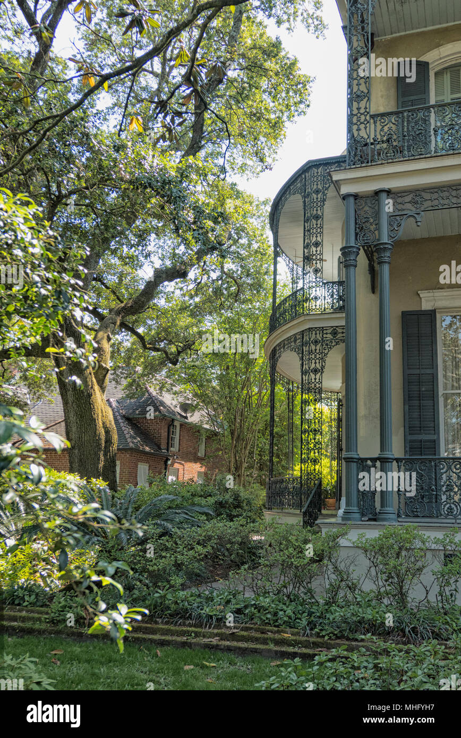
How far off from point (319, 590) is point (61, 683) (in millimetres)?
3566

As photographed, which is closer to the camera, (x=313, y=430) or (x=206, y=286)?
(x=313, y=430)

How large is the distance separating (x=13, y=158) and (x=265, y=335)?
15.3m

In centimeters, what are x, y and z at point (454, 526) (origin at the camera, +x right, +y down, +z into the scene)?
(242, 171, 601)

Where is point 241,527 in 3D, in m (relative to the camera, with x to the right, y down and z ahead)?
(0.14, 1.99, 6.98)

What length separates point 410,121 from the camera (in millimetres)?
7910

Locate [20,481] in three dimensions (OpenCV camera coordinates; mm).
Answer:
(-752, 405, 1999)

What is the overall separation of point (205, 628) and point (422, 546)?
2352mm

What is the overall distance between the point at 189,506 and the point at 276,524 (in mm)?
3299

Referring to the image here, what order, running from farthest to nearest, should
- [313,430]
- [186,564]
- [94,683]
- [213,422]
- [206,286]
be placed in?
[213,422] → [206,286] → [313,430] → [186,564] → [94,683]

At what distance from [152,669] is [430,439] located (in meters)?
5.24

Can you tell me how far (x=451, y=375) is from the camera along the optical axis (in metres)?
8.41

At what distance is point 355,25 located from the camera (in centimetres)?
820

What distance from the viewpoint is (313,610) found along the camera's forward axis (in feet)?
18.4

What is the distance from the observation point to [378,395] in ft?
27.3

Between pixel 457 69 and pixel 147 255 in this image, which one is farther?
pixel 147 255

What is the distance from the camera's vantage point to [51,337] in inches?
183

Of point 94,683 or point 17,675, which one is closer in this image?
point 17,675

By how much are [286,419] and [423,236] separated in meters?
15.9

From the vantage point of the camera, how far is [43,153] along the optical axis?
820 centimetres

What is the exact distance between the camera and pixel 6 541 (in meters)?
6.72

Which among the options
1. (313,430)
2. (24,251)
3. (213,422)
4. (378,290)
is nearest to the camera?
(24,251)

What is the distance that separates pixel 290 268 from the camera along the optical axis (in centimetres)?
1459
